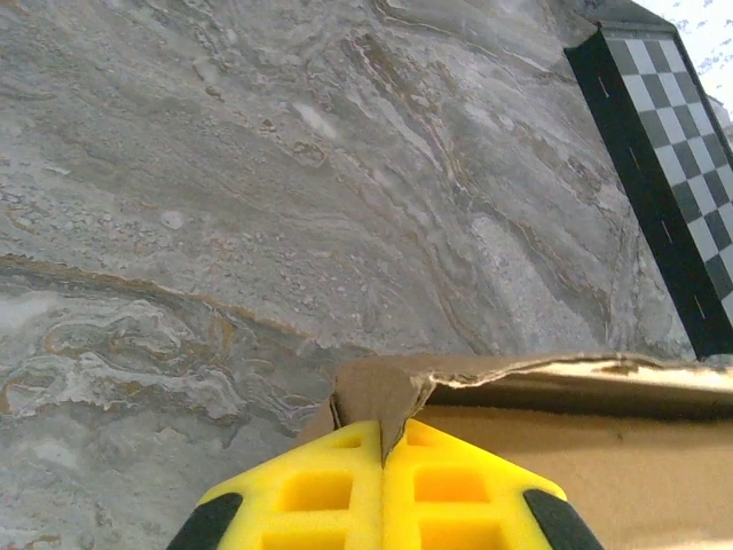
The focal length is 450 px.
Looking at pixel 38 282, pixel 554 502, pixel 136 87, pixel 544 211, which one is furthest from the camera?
pixel 544 211

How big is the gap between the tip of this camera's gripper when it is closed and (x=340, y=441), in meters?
0.016

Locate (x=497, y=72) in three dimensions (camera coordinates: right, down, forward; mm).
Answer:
(114, -184, 404)

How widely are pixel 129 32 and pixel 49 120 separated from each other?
7.0 cm

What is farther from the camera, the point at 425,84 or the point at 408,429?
the point at 425,84

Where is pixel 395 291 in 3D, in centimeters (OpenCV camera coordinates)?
(1.5, 1.0, 28.9)

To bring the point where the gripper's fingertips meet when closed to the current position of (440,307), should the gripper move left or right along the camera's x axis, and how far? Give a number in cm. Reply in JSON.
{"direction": "right", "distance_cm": 4.5}

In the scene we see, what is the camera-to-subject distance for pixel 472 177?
352 millimetres

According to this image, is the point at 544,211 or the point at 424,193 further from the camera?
the point at 544,211

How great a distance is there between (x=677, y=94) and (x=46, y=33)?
0.577 meters

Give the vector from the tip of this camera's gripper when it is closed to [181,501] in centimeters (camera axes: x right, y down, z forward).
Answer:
(-8.7, 6.7, 10.8)

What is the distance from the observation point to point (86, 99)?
8.79 inches

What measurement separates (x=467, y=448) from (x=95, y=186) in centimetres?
21.8

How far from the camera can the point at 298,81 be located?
0.955ft

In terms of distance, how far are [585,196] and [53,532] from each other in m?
0.449

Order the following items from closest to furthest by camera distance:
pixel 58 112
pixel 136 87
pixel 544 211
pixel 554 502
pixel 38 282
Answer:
pixel 554 502 < pixel 38 282 < pixel 58 112 < pixel 136 87 < pixel 544 211

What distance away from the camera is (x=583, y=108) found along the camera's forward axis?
0.464m

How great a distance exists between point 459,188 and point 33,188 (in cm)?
26.2

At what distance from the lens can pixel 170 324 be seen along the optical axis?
0.217m

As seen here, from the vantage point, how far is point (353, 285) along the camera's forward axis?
274mm

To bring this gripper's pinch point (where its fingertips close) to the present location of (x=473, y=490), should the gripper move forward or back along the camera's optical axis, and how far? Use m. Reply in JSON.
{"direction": "back", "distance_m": 0.024}

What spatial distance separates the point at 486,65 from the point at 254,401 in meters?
0.343

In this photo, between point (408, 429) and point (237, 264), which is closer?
point (408, 429)

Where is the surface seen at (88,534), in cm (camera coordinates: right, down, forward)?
(-11.6, 10.6, 18.2)

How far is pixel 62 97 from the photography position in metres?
0.218

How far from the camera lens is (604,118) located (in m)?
0.460

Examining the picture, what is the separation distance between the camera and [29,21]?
0.219 metres
